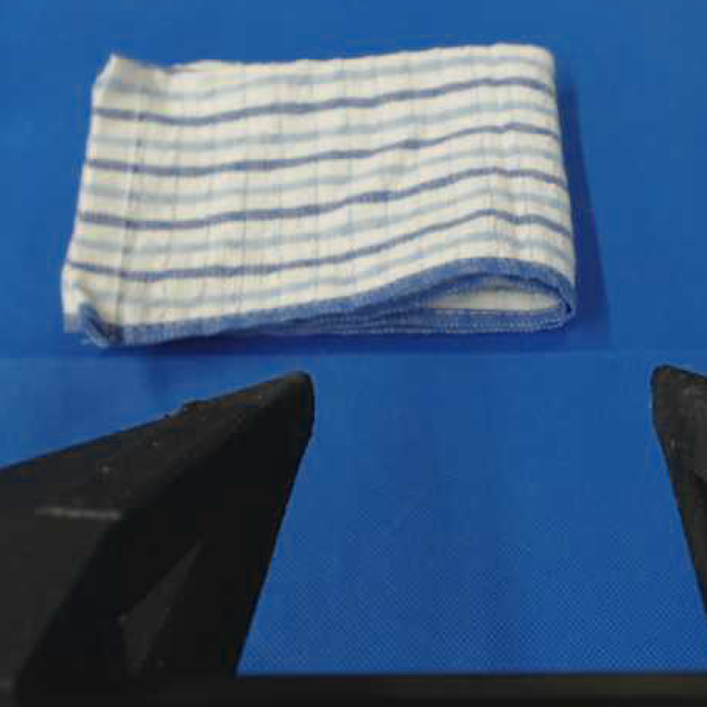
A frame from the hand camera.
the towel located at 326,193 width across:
17.6 cm.
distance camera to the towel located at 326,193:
37.3 cm.
